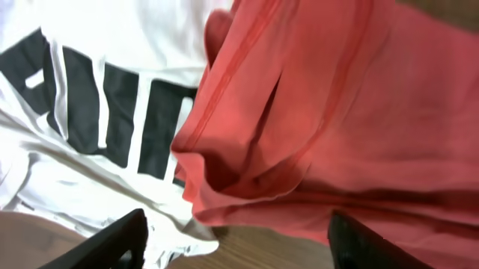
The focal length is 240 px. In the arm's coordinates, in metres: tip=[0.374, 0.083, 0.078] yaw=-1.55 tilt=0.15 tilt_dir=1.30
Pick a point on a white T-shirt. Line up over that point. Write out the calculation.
White T-shirt: at (90, 98)
Going straight down, the gripper lands at: (254, 142)
Offset right in the picture: about -0.110 m
Offset up in the picture: about 0.025 m
Picture right, in the arm's axes = (cos(yaw), sin(yaw)) = (cos(-1.55), sin(-1.55)) = (0.021, -1.000)
Picture up, in the arm's axes = (-sin(yaw), cos(yaw)) = (1.000, 0.021)
Move = offset right * picture right + offset up * picture up = -0.110 * (0.021, -1.000) + 0.025 * (1.000, 0.021) = (0.023, 0.111) m
Target = tip + move = (0.374, 0.083) + (0.023, 0.111) = (0.397, 0.194) m
Distance to move = sqrt(0.023^2 + 0.111^2) = 0.113 m
Lined up before moving (within 0.02 m)? 0.113 >= 0.02, so no
